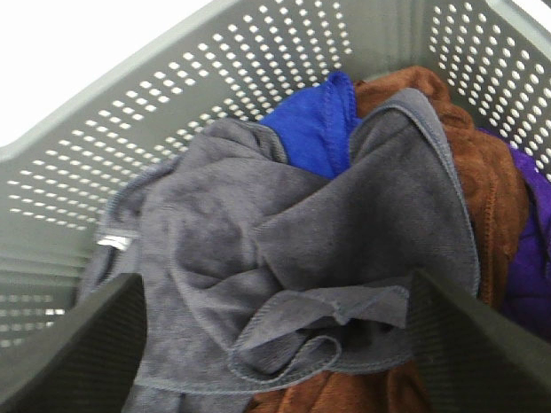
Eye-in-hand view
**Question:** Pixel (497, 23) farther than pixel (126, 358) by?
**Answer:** Just about 11.4 cm.

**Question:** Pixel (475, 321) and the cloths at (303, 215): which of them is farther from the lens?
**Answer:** The more distant is the cloths at (303, 215).

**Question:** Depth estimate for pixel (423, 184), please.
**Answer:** I'd estimate 24.0 cm.

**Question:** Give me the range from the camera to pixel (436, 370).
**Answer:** Roughly 10.5 cm from the viewpoint.

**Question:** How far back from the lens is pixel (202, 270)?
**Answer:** The depth is 28.0 cm.

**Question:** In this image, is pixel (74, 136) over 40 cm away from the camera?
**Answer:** no

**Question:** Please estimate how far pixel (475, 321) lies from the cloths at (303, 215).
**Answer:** The distance is about 15.8 cm.

